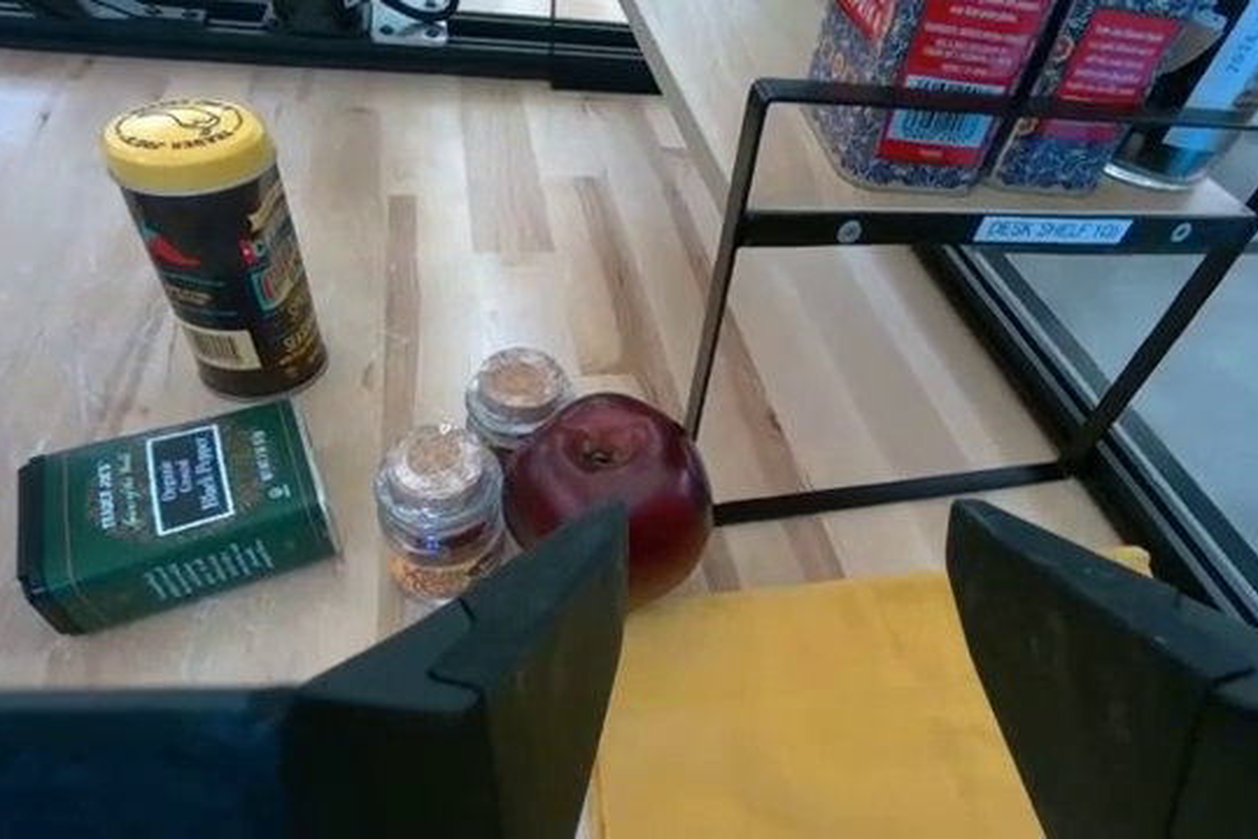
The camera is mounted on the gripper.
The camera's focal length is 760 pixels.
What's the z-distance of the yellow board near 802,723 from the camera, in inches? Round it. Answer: The depth is 10in.
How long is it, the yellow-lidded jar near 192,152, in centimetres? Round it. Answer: close to 11cm
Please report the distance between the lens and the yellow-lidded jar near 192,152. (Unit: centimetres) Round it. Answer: That's 24cm.
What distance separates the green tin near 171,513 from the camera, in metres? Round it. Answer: Close to 0.24m.
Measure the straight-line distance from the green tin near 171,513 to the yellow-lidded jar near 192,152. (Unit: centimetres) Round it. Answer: Around 12cm, point to point.
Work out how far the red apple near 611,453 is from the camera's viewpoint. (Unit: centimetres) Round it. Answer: Its depth is about 24cm.
